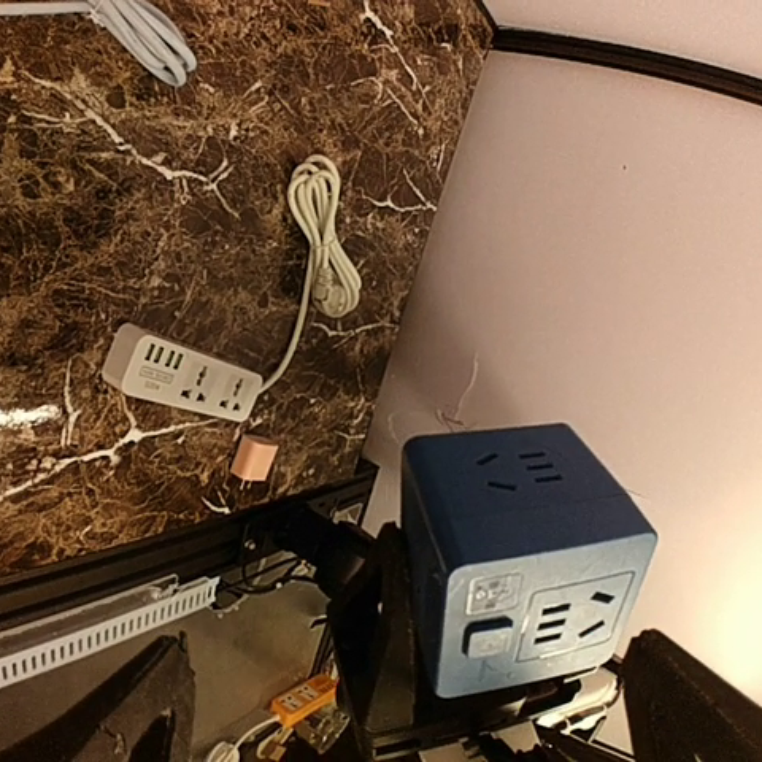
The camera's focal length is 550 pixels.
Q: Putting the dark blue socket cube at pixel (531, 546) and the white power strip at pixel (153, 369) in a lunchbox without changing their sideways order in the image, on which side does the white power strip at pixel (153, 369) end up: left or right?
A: Left.
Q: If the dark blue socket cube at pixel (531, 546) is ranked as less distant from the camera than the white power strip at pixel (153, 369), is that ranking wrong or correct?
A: Correct.
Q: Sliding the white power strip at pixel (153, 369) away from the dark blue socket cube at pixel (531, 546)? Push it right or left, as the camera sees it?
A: Left.
